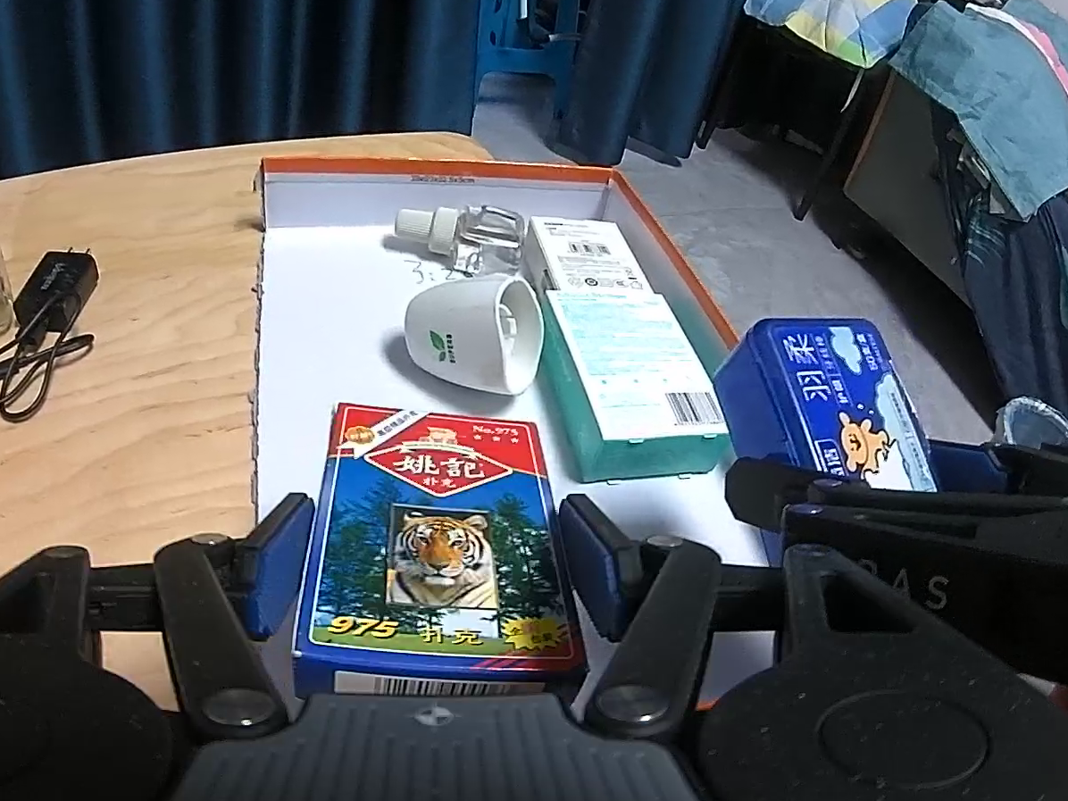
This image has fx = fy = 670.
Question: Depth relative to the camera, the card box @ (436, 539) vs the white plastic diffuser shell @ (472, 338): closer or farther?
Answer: closer

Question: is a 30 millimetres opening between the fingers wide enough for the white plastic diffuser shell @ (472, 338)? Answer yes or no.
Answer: no

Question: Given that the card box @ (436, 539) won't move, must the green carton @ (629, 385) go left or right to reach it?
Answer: left

